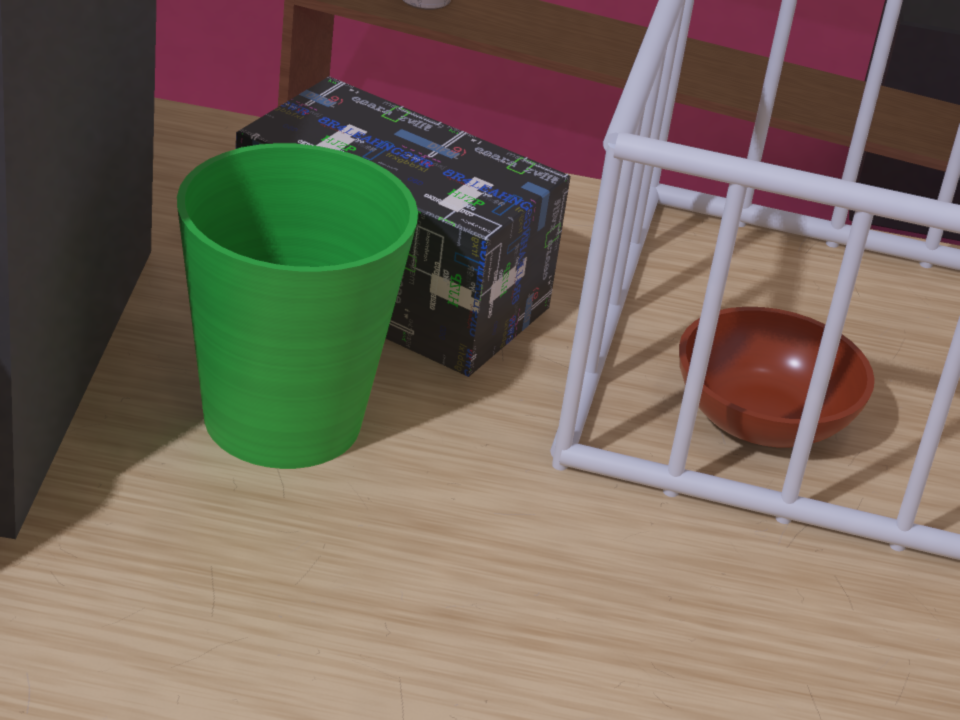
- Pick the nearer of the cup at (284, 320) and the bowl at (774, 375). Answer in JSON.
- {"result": "cup"}
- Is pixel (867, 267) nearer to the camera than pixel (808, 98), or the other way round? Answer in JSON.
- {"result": "pixel (867, 267)"}
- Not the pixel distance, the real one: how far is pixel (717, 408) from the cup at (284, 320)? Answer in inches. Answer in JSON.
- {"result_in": 7.4}
